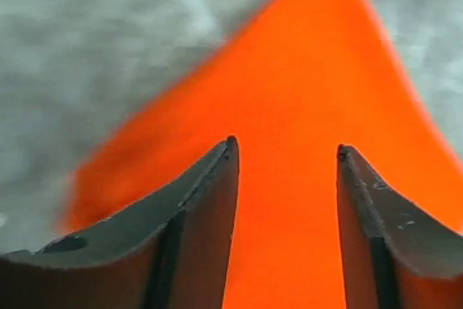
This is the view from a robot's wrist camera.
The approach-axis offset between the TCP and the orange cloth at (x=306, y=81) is 0.11 m.
